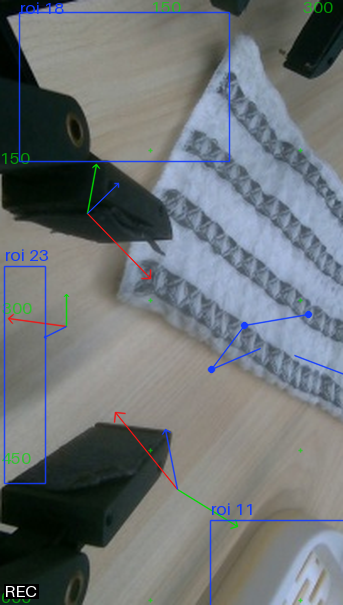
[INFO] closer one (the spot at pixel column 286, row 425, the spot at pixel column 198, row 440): spot at pixel column 198, row 440
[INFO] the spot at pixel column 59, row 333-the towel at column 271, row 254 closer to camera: spot at pixel column 59, row 333
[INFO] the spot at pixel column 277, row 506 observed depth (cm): 19.2
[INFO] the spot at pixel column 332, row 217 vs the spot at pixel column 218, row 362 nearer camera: spot at pixel column 218, row 362
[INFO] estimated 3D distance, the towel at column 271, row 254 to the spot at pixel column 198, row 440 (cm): 9.8
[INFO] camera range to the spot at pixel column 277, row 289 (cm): 19.0
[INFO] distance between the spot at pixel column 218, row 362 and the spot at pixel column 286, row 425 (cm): 5.9
